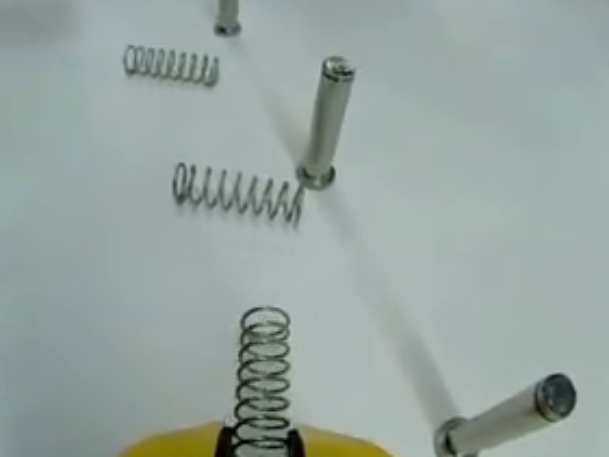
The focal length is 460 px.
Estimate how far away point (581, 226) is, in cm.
19.0
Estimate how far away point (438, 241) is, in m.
0.180
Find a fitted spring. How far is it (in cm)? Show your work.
Location: (278, 200)
Endpoints: (172, 180), (302, 204)
Span in pixels = √((302 - 172)² + (204 - 180)²) = 132 px
True span ≈ 5.5 cm
Depth = focal length × true span / span in pixels = 460 × 5.5 / 132 = 19.2 cm
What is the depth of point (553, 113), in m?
0.245
